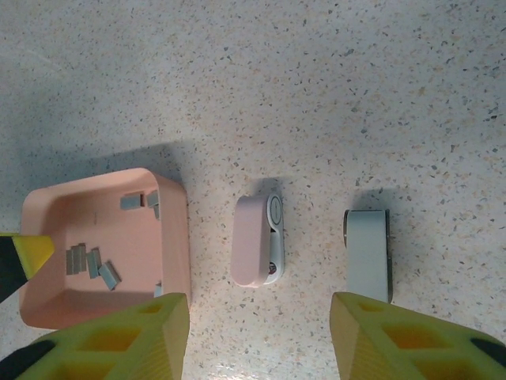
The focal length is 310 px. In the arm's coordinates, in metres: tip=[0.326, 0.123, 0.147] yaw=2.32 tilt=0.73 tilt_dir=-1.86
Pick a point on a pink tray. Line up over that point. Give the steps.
Pink tray: pixel (146, 248)
Going straight down, the gripper lands at: (339, 268)
Error right in the picture ~ -0.176 m
Error up in the picture ~ 0.013 m
Picture right, in the arm's axes = (cos(yaw), sin(yaw)) = (cos(2.32), sin(2.32)) = (-0.681, 0.732)
Picture up, in the arm's axes = (-sin(yaw), cos(yaw)) = (-0.732, -0.681)
Move = error right * picture right + error up * picture up = -0.176 * (-0.681, 0.732) + 0.013 * (-0.732, -0.681) = (0.110, -0.138) m
New position = tip + move = (0.326, 0.123) + (0.110, -0.138) = (0.436, -0.015) m
Length of the move = sqrt(0.110**2 + (-0.138)**2) = 0.176 m
Lined up to begin with (within 0.02 m)? 0.176 >= 0.02, so no
